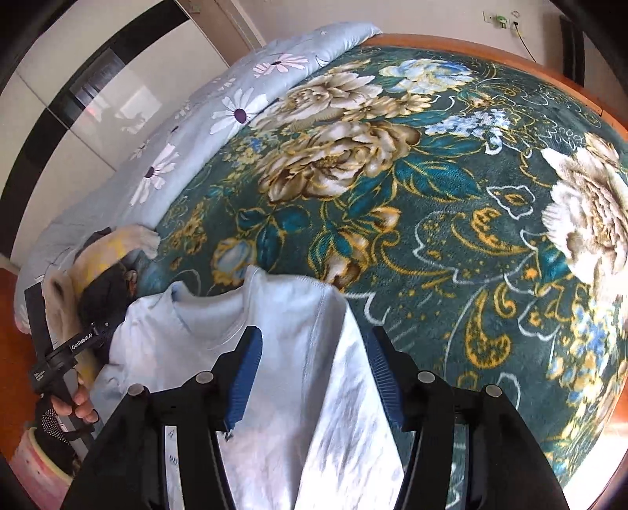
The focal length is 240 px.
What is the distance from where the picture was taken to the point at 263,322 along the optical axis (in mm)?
226

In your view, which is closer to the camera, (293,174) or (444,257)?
(444,257)

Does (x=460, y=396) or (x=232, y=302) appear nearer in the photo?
(x=460, y=396)

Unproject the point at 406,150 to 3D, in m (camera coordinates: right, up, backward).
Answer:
(0.115, 0.146, -0.254)

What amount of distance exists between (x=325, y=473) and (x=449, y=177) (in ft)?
1.01

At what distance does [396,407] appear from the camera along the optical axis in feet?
0.23

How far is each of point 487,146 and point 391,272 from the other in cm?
20.8

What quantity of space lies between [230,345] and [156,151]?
758mm

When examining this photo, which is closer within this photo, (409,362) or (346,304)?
(409,362)

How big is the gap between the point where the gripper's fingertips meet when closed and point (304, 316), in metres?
0.09

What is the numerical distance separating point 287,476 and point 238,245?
275mm

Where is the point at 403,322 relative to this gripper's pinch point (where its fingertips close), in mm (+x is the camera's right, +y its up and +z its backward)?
(73, -7, -54)

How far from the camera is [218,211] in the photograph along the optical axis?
1.181 feet

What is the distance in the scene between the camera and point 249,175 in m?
0.37

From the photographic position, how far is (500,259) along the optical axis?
0.16 metres

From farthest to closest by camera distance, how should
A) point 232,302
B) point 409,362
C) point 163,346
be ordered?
point 163,346, point 232,302, point 409,362

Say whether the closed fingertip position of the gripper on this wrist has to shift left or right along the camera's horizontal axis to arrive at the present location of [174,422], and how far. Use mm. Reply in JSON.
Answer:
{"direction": "left", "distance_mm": 48}

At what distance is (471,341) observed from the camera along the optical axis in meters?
0.15

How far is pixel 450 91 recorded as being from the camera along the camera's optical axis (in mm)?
270

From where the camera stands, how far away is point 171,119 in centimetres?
83.2

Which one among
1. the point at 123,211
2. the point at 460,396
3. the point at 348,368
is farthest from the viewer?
the point at 123,211

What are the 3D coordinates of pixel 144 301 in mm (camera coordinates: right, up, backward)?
(-264, -51, -309)

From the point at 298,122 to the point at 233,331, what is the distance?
37.1 centimetres

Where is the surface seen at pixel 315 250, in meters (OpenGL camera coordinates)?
(0.003, 0.020, -0.249)

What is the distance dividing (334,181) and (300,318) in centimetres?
16.8

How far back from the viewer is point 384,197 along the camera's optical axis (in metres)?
0.24

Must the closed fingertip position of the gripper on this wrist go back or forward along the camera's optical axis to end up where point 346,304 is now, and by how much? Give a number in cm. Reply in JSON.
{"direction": "forward", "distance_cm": 7.1}
